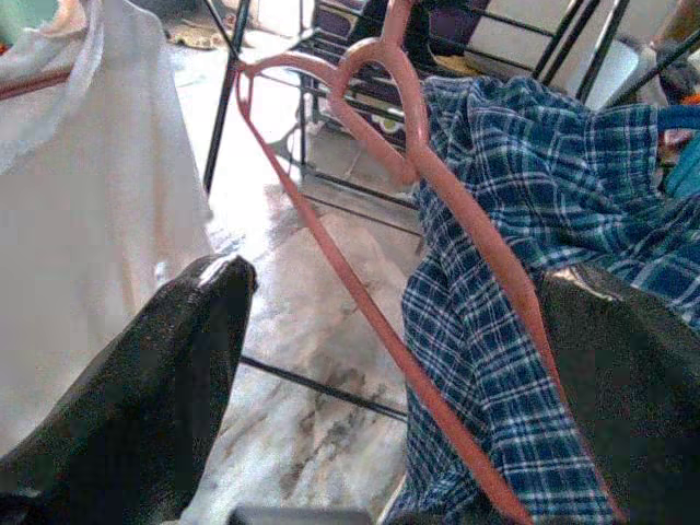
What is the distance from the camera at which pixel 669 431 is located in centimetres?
6.4

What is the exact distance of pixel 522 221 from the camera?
23.6 cm

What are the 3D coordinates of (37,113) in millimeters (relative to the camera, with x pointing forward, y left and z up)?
(281, 203, 95)

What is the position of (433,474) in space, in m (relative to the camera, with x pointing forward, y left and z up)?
(0.303, -0.057, -0.148)

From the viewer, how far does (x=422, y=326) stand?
317 millimetres

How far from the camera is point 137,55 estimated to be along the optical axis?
0.339 m

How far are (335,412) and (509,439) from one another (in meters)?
0.673

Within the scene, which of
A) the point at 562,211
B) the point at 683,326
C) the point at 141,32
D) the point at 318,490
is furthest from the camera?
the point at 318,490

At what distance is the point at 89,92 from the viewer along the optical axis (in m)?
0.313

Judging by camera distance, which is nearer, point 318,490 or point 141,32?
point 141,32

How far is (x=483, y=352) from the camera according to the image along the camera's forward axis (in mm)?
247

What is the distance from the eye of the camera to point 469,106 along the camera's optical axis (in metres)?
0.266

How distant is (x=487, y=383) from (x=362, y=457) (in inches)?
25.10

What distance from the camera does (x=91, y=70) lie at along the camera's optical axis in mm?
299

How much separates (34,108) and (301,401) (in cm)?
69.0

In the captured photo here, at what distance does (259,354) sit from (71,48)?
27.23 inches

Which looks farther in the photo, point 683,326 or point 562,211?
point 562,211

